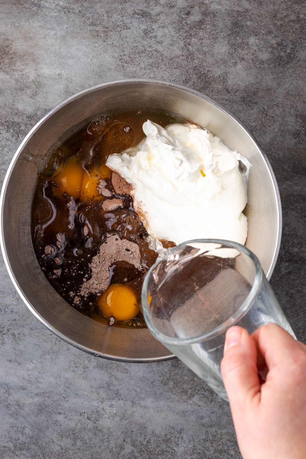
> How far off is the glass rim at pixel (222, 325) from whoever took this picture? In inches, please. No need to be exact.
10in
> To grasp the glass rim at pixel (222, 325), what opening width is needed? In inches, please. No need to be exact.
3in
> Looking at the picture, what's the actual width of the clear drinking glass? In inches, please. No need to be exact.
3in
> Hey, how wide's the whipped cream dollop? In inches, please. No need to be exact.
5in
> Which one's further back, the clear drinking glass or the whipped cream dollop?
the whipped cream dollop
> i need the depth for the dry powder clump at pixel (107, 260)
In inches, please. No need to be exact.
15in
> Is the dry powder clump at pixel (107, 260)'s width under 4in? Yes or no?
yes
